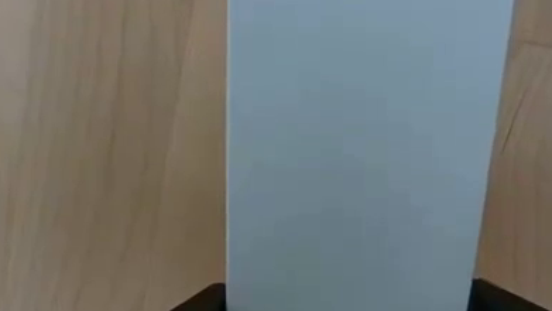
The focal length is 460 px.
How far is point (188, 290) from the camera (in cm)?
13.8
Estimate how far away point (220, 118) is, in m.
0.130
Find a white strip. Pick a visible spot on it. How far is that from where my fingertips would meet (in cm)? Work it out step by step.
Where the fingertips would meet: pixel (344, 304), depth ≈ 11.0 cm
White strip: pixel (369, 43), depth ≈ 8.1 cm
Forward = object depth - fingertip depth = 8.1 - 11.0 = -2.9 cm
Right of the fingertips ≈ 0.2 cm
Down from the fingertips ≈ -5.1 cm
Distance = sqrt(forward^2 + right^2 + down^2) = sqrt((-2.9)^2 + 0.2^2 + (-5.1)^2) = 5.9 cm
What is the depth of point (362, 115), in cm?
8.4
